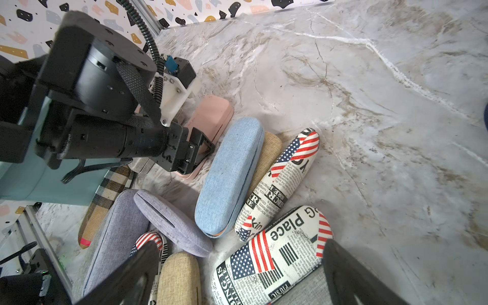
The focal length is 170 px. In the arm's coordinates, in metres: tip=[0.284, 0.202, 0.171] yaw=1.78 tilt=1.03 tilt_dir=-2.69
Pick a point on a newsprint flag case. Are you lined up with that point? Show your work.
Newsprint flag case: pixel (272, 258)
Spot straight below the gripper: (281, 252)
Error right in the image: about -0.011 m
Error up in the image: about -0.005 m
Image right, in the arm's axes = (cos(yaw), sin(yaw)) = (cos(1.78), sin(1.78)) = (-0.208, 0.978)
Image up, in the arm's axes = (-sin(yaw), cos(yaw)) = (-0.978, -0.208)
Move = error right * image right + error up * image up = -0.011 * (-0.208, 0.978) + (-0.005) * (-0.978, -0.208) = (0.007, -0.010) m
New position = tip + move = (0.284, 0.202) + (0.007, -0.010) = (0.291, 0.192) m
Distance to move = sqrt(0.007^2 + (-0.010)^2) = 0.012 m
Lined up (within 0.02 m)? 0.012 < 0.02, so yes
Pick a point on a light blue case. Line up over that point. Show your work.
Light blue case: pixel (229, 177)
Spot straight below the gripper: (281, 252)
Error right in the image: about -0.050 m
Error up in the image: about 0.078 m
Image right, in the arm's axes = (cos(yaw), sin(yaw)) = (cos(1.78), sin(1.78)) = (-0.208, 0.978)
Image up, in the arm's axes = (-sin(yaw), cos(yaw)) = (-0.978, -0.208)
Move = error right * image right + error up * image up = -0.050 * (-0.208, 0.978) + 0.078 * (-0.978, -0.208) = (-0.066, -0.065) m
New position = tip + move = (0.284, 0.202) + (-0.066, -0.065) = (0.218, 0.137) m
Distance to move = sqrt((-0.066)^2 + (-0.065)^2) = 0.093 m
Lined up already (within 0.02 m)? 0.093 >= 0.02, so no
